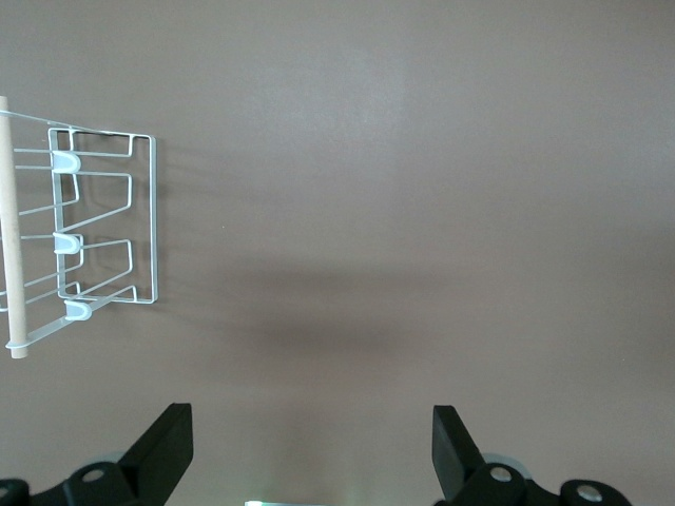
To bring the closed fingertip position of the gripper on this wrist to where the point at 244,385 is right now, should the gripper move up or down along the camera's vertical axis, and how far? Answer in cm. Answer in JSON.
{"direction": "down", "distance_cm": 12.8}

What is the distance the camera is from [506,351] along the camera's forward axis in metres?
0.597

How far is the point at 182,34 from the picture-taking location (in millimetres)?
505

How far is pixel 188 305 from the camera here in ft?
1.901

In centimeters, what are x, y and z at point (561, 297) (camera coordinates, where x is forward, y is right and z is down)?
(58.0, 31.5, 5.7)

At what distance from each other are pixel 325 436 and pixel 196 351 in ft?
0.768

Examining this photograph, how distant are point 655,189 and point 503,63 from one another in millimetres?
270

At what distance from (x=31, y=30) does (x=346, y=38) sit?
39.0 centimetres

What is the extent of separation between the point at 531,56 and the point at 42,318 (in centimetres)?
75.3

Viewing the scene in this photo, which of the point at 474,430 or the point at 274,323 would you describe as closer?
the point at 274,323

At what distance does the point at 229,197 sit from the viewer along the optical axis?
548 mm

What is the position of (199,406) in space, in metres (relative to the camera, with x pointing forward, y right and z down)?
(0.614, -0.213, 0.225)

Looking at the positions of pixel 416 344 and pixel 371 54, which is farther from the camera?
pixel 416 344

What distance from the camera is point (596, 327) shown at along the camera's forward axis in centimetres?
59.0

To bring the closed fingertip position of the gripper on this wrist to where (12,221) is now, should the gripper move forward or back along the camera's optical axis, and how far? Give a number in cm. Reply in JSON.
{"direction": "forward", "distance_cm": 21.9}

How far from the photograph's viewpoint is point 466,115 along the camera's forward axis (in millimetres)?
527

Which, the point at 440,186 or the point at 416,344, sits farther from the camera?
the point at 416,344

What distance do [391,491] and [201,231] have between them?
1.636 feet

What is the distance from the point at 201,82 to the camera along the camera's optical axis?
517mm

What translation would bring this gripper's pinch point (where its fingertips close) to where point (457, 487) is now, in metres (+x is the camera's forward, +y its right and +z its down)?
(-0.046, 0.044, 0.005)

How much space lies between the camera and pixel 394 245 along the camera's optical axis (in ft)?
1.845

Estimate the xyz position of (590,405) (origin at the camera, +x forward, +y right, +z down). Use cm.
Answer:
(61.6, 37.9, 22.5)

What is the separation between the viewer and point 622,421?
62.3 cm

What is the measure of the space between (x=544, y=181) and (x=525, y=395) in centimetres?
31.7

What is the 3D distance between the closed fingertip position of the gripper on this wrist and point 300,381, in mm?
460
